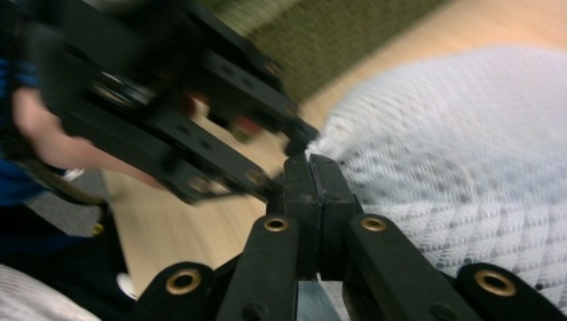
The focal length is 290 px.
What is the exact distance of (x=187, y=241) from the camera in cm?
27.9

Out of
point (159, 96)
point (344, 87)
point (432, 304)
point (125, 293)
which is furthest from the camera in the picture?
point (344, 87)

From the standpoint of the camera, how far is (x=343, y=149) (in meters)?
0.128

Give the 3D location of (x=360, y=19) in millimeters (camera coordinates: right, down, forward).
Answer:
(82, -150, 308)

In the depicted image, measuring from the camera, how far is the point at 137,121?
10.8 centimetres

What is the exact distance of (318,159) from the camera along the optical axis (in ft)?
0.355

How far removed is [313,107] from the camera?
12.93 inches

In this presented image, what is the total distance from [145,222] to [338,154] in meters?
0.252

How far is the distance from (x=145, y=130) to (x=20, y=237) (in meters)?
0.406

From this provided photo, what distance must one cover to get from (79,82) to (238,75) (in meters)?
0.059

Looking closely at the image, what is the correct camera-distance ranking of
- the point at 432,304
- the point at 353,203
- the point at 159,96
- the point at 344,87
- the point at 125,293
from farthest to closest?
the point at 344,87 > the point at 125,293 > the point at 159,96 > the point at 353,203 > the point at 432,304

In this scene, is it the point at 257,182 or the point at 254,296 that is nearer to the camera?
the point at 254,296

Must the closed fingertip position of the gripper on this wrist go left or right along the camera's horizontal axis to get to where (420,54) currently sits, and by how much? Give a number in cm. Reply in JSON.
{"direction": "right", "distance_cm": 15.0}

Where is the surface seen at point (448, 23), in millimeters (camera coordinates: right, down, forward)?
(200, -165, 348)

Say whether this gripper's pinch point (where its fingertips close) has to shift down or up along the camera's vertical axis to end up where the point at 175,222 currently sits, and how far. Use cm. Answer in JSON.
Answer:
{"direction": "down", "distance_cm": 5.7}

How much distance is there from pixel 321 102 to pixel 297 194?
10.37 inches

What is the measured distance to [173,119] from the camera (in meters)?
0.112

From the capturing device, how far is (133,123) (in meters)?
0.107

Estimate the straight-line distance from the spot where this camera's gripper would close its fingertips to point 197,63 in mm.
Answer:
65

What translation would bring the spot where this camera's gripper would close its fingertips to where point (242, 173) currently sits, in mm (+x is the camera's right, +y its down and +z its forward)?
(-25, -1, 4)

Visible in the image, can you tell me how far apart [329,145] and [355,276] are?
6.5 cm

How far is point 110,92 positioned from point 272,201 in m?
0.067

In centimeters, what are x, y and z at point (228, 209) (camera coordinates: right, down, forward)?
(-5.4, 4.8, 28.6)

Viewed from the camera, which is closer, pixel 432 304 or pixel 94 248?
pixel 432 304

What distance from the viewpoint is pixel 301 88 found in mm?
319

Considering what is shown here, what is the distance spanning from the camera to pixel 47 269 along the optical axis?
0.316m
